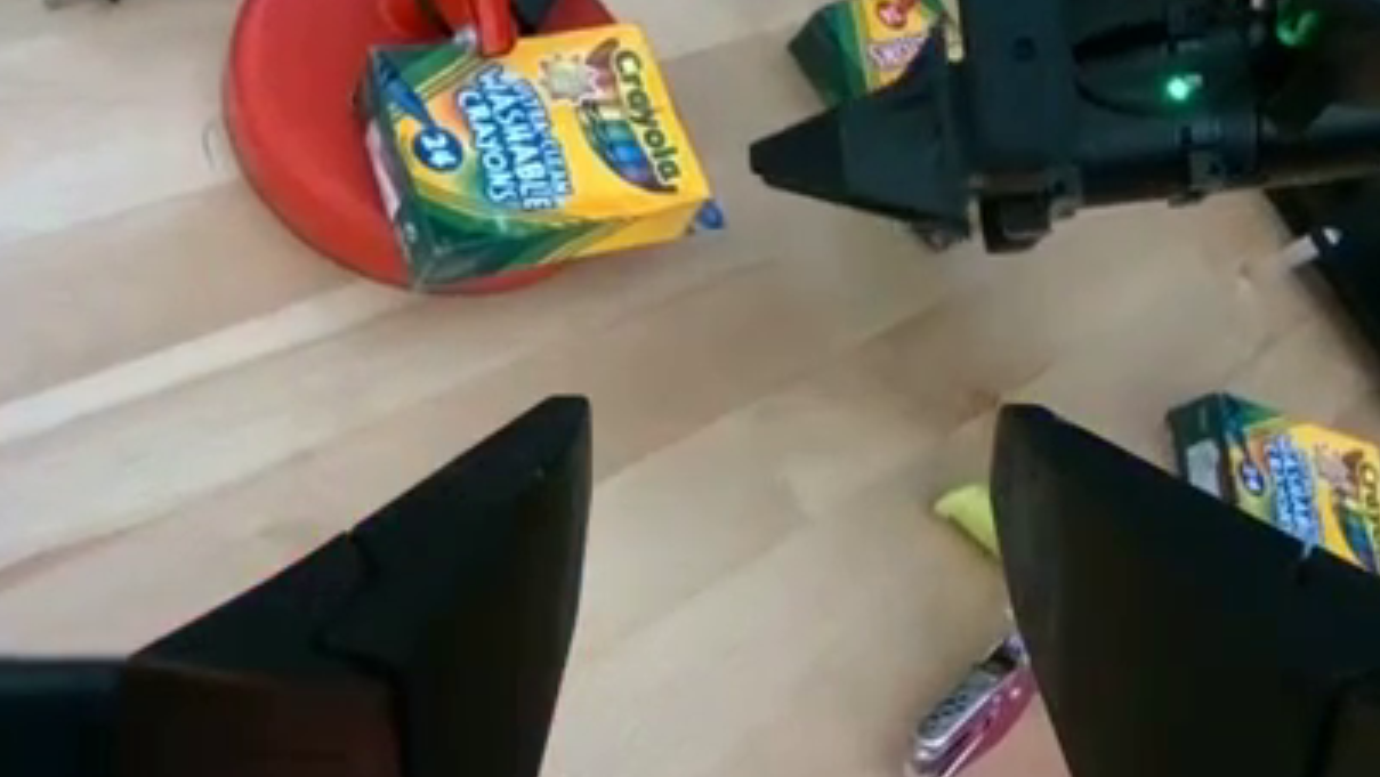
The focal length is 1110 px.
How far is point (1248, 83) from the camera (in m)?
0.33
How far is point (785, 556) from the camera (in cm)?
38.6
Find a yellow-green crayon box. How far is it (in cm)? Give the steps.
Position in the image: (532, 159)
Edges: (378, 173), (677, 115)
Size in pixels = √((677 − 378)² + (173 − 115)²) = 305 px
Real size ≈ 10.2 cm
Distance = focal length × real size / size in pixels = 1110 × 10.2 / 305 = 37.1 cm
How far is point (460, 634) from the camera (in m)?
0.07
